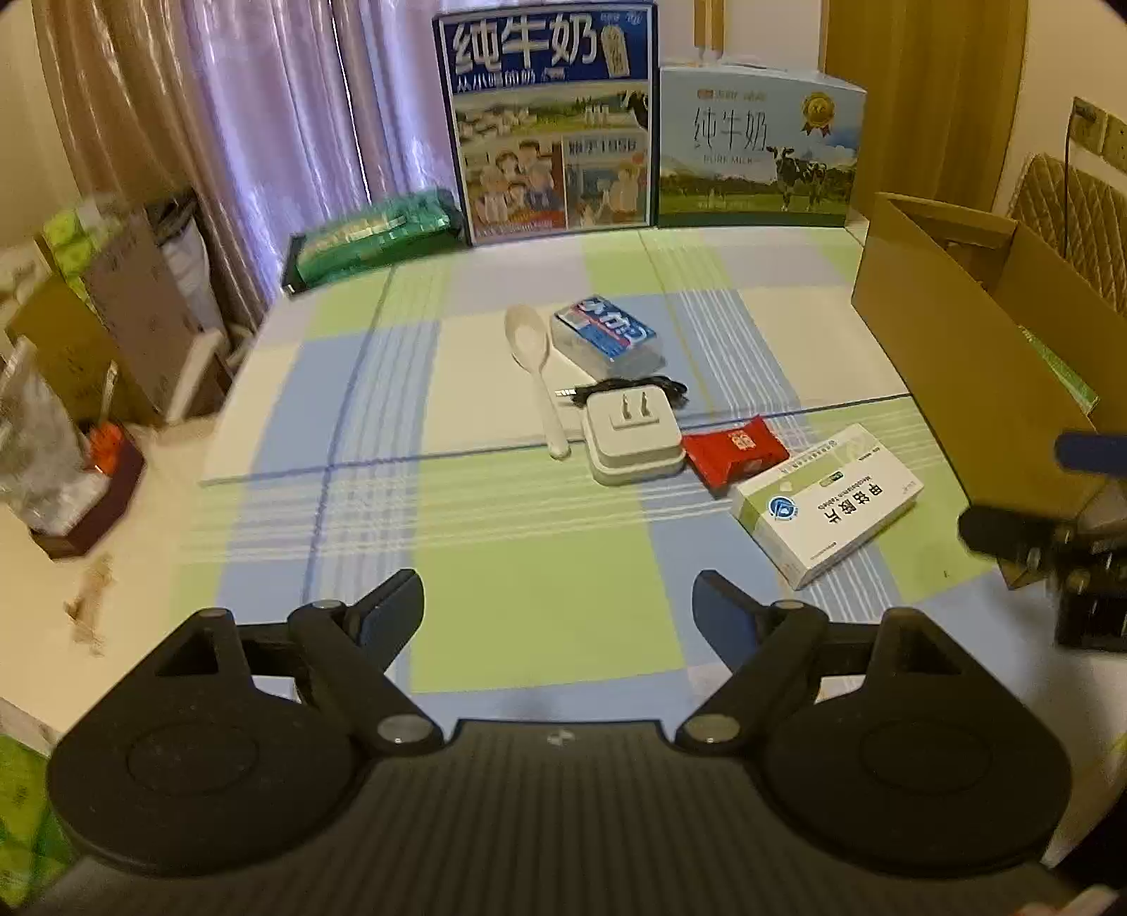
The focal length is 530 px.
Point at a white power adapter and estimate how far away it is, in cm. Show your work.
Location: (632, 430)
Edges: (623, 390), (641, 480)
Size in pixels = √((641 - 623)² + (480 - 390)²) = 92 px
Physical size ≈ 6.3 cm
Distance = focal length · physical size / size in pixels = 530 · 6.3 / 92 = 36.3 cm
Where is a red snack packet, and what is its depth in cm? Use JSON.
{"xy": [725, 456], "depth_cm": 33.1}
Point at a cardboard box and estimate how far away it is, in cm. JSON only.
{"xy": [757, 144], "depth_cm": 50.7}
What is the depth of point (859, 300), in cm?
45.2
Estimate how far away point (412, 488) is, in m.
0.352
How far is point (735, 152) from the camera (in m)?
0.515
